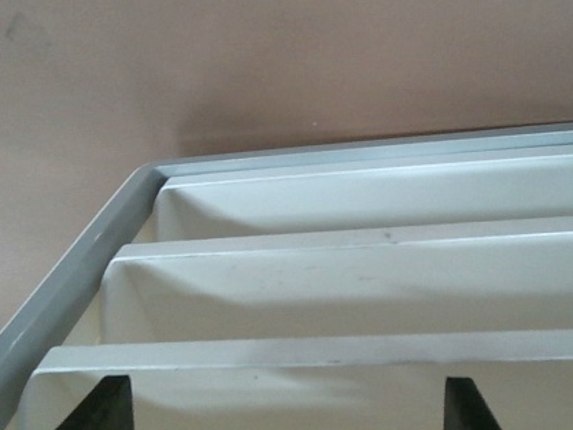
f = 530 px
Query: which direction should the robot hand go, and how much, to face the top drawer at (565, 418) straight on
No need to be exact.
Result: 9 centimeters to the right / 1 centimeter down
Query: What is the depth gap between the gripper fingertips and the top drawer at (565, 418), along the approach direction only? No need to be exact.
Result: 1 centimeter
